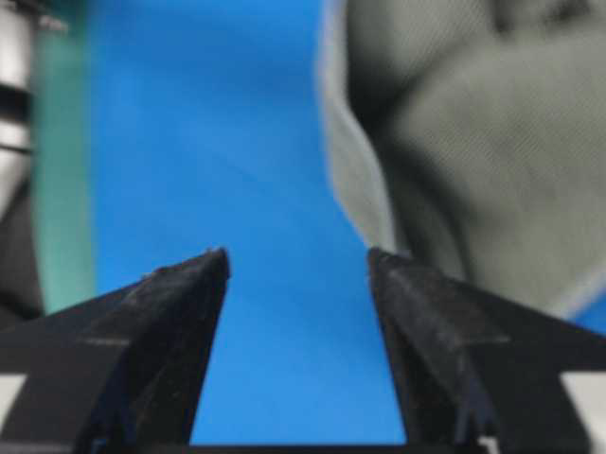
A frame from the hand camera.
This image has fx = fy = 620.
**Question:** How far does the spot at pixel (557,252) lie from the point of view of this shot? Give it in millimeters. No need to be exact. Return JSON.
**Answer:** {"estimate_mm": 249}

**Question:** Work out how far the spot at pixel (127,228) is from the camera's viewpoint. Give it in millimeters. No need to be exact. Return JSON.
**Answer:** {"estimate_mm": 320}

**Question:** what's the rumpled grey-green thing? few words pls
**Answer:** a piece of cloth

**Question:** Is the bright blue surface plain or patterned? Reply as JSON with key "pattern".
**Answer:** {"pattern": "plain"}

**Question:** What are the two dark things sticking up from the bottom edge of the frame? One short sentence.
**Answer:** They're the gripper's two black fingers.

